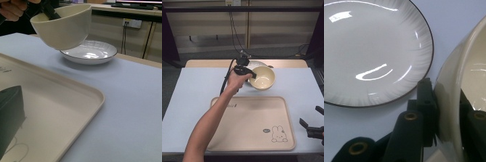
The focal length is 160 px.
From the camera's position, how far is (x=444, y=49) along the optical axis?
0.24 m

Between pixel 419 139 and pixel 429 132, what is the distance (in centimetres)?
2.1

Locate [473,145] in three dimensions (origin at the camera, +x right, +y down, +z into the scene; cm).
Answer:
(2.7, 2.6, 6.0)

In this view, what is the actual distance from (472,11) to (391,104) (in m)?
0.24

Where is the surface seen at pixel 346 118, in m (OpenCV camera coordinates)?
(-0.062, 0.041, 0.176)

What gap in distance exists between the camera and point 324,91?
0.17 meters

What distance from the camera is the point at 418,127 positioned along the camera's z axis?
0.06 metres

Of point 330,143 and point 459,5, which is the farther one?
point 459,5

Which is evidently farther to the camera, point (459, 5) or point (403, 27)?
point (459, 5)

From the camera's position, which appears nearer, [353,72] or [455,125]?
[455,125]

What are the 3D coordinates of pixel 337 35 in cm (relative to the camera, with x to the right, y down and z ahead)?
(-8.3, -5.6, 20.4)

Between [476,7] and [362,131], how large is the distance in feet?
1.00

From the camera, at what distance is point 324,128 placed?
16.8cm

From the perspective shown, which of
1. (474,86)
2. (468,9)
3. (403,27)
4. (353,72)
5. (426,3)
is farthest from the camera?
(468,9)

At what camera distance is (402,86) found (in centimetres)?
18.7

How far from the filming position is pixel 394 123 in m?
0.19

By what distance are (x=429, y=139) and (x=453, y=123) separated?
16 millimetres

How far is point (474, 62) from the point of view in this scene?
0.13m

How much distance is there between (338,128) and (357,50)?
0.09m

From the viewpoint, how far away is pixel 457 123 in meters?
0.07

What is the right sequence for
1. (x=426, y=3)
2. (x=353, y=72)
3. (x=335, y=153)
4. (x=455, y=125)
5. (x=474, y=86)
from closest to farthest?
(x=455, y=125), (x=474, y=86), (x=335, y=153), (x=353, y=72), (x=426, y=3)

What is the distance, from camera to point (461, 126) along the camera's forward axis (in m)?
0.07

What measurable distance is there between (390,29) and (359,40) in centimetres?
4.5
